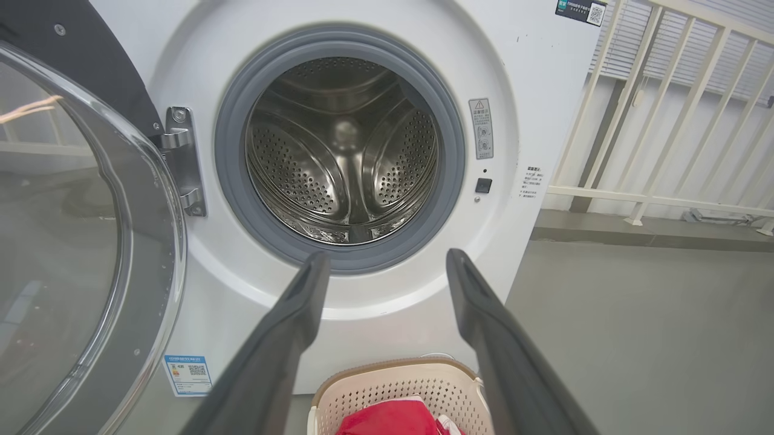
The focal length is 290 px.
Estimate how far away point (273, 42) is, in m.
0.306
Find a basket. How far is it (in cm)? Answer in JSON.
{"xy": [436, 379], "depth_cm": 53.6}
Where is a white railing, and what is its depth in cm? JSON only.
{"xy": [705, 180], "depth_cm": 131.8}
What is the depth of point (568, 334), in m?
0.919
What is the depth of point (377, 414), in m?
0.502
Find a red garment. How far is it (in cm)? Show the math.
Pixel: (396, 417)
Edges: (346, 417), (432, 417)
Apparent span = 432 - 346 = 86 px
Physical span ≈ 14.9 cm
Depth = focal length * physical span / apparent span = 290 * 14.9 / 86 = 50.2 cm
